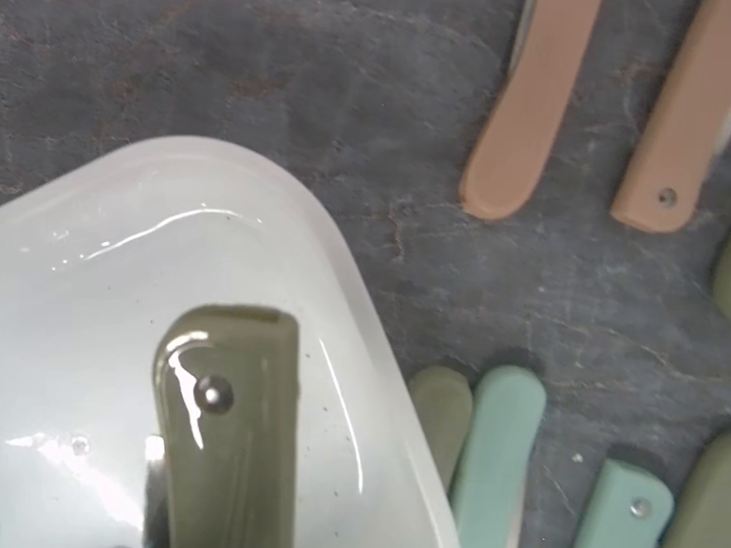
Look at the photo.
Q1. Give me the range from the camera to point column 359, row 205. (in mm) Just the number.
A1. 212

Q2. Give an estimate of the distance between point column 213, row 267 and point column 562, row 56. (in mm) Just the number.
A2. 137

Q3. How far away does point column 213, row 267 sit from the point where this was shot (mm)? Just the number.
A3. 206

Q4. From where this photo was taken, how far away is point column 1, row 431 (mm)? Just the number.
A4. 201

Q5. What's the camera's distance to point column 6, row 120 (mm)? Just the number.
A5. 191

